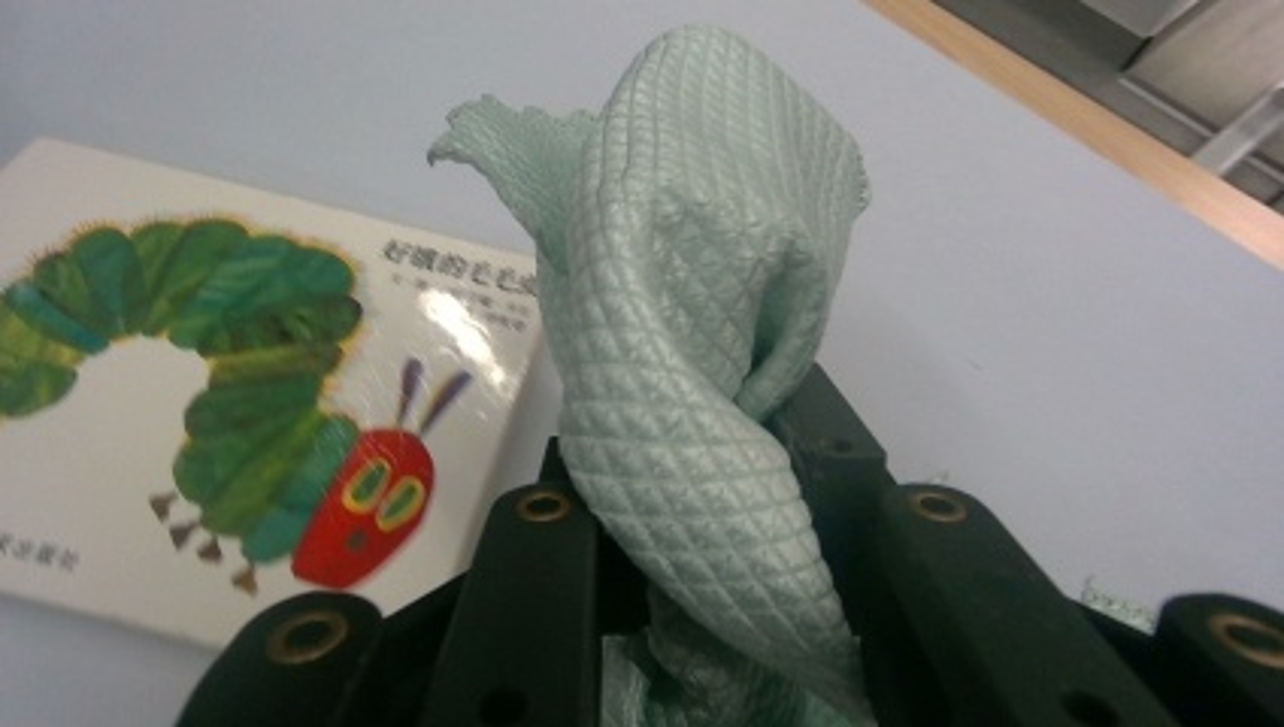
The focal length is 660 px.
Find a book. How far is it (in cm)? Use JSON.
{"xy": [271, 346], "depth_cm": 18.7}
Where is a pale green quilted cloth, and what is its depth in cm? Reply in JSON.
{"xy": [688, 198], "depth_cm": 7.6}
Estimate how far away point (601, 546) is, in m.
0.07
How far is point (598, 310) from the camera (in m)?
0.07
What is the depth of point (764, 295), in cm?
8.3
